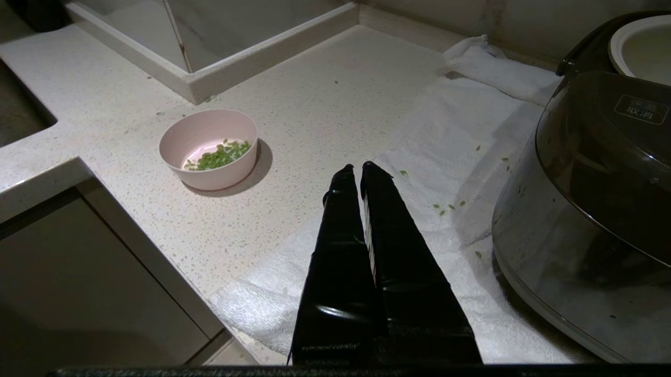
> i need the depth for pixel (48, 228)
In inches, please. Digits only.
19.6
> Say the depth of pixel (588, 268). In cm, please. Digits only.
20.1
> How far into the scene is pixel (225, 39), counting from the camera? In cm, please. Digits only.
53.4
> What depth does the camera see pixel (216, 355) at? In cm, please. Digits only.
108.2
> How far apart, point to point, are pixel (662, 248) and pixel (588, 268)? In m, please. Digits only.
0.042
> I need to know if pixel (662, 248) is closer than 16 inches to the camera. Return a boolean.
true
